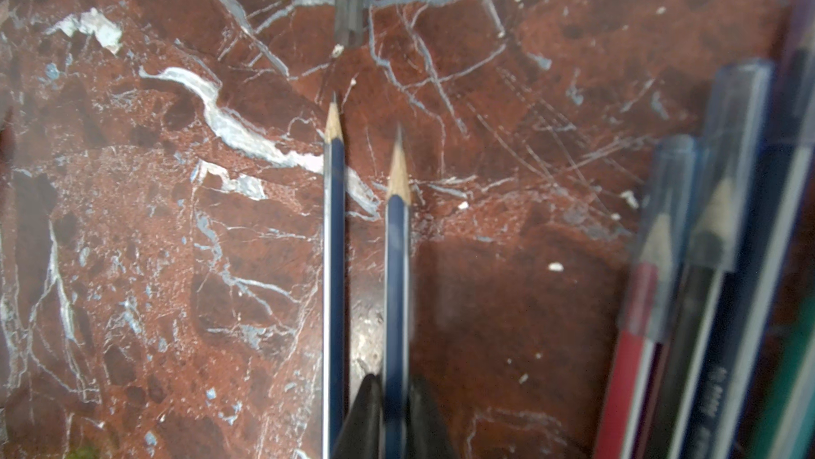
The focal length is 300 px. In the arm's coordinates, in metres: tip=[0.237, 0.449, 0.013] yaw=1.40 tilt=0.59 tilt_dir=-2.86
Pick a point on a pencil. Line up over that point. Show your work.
Pencil: at (333, 148)
Spot straight below the gripper: (394, 387)
Error right in the image ≈ -0.020 m
Error up in the image ≈ 0.071 m
Image right, in the arm's axes = (cos(yaw), sin(yaw)) = (cos(1.40), sin(1.40)) = (0.170, 0.985)
Image up, in the arm's axes = (-sin(yaw), cos(yaw)) = (-0.985, 0.170)
Move = error right × image right + error up × image up = -0.020 × (0.170, 0.985) + 0.071 × (-0.985, 0.170) = (-0.073, -0.008) m
Goal = tip + move = (0.237, 0.449) + (-0.073, -0.008) = (0.164, 0.441) m
Distance to move = √((-0.073)² + (-0.008)²) = 0.073 m
Lined up before moving (within 0.02 m)? 0.073 ≥ 0.02, so no
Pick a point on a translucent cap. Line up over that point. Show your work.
Translucent cap: at (742, 82)
Spot straight below the gripper: (394, 387)
Error right in the image ≈ 0.087 m
Error up in the image ≈ 0.079 m
Image right, in the arm's axes = (cos(yaw), sin(yaw)) = (cos(1.40), sin(1.40)) = (0.170, 0.985)
Image up, in the arm's axes = (-sin(yaw), cos(yaw)) = (-0.985, 0.170)
Move = error right × image right + error up × image up = 0.087 × (0.170, 0.985) + 0.079 × (-0.985, 0.170) = (-0.063, 0.099) m
Goal = tip + move = (0.237, 0.449) + (-0.063, 0.099) = (0.174, 0.548) m
Distance to move = √((-0.063)² + 0.099²) = 0.117 m
Lined up before moving (within 0.02 m)? 0.117 ≥ 0.02, so no
